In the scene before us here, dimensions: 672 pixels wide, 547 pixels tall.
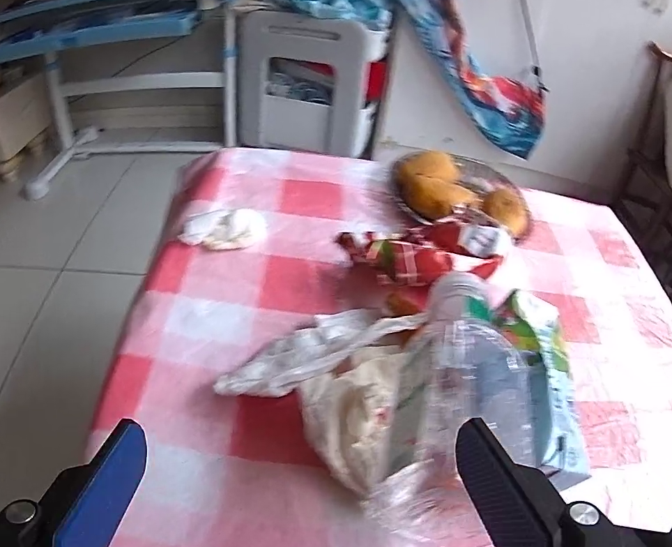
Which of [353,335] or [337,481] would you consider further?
[353,335]

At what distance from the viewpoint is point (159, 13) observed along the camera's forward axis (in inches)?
29.40

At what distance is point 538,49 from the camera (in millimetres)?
1032

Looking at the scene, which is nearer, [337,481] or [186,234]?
[337,481]

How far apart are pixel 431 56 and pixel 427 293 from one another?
1007mm

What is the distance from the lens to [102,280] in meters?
0.863

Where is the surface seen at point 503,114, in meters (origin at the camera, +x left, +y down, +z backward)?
(-0.488, -0.461, -1.120)

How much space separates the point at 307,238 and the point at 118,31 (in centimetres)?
73.2

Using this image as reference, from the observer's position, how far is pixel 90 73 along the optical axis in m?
1.186

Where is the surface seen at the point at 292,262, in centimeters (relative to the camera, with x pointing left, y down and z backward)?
(3.3, -0.8, -32.8)

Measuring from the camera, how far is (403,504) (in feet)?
0.484

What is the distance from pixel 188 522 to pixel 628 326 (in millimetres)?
384

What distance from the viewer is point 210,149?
129.2 cm

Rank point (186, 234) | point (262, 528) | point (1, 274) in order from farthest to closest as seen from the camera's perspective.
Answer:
point (1, 274), point (186, 234), point (262, 528)

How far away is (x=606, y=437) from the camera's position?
244 mm

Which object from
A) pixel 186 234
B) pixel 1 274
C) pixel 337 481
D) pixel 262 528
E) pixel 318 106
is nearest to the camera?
pixel 262 528

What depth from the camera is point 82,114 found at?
1337 mm

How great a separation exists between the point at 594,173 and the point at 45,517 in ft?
5.374

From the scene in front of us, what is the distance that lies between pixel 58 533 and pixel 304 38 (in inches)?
44.99

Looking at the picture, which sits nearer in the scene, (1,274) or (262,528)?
(262,528)

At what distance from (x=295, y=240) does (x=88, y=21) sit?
84.8 cm

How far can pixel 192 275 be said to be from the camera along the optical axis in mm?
301

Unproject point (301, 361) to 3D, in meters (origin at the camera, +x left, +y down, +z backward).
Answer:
(0.019, 0.047, -0.230)
